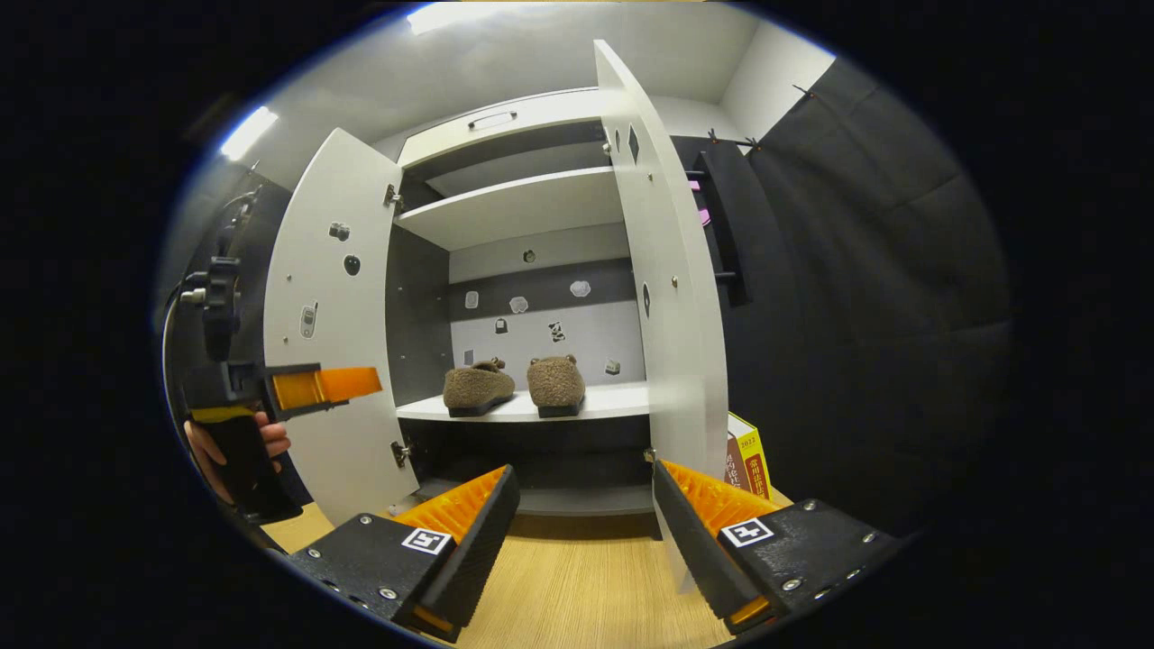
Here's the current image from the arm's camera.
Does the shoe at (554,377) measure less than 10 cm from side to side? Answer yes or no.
Yes.
